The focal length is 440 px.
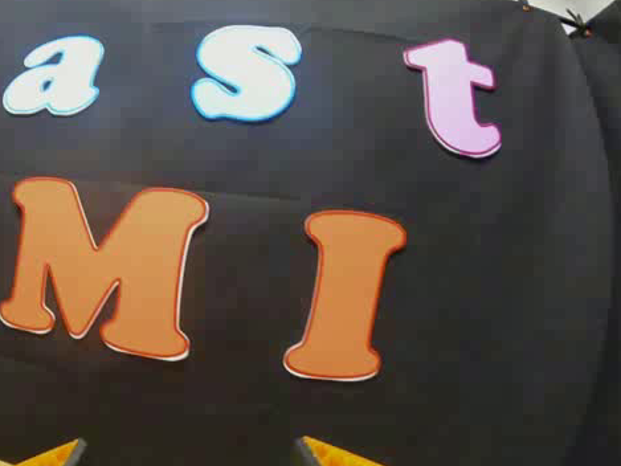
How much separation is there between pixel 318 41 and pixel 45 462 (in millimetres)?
813

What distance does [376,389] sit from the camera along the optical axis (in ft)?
2.087

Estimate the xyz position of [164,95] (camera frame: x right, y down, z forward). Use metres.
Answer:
(-0.244, -0.281, 0.689)

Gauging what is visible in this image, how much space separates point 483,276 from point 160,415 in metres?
0.594

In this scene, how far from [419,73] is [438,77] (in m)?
0.039

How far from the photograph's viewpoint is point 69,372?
59.2 centimetres

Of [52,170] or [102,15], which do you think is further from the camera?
[102,15]

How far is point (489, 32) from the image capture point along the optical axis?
2.550 ft

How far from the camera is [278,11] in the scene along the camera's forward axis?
75.2 cm

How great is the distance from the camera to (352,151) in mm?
690

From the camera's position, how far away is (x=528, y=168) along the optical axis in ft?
2.351

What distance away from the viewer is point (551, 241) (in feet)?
2.295

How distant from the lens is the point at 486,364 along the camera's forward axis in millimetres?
656

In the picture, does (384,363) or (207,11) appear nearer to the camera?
(384,363)

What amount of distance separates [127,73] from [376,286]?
61.7cm

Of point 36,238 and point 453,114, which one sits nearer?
point 36,238

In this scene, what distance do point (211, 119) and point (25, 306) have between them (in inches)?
19.11

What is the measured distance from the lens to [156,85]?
694mm

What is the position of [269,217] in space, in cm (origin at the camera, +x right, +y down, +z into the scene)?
(-6.2, -2.7, 65.5)

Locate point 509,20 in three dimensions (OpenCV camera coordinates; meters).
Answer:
(0.503, -0.545, 0.792)

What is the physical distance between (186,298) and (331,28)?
628 millimetres
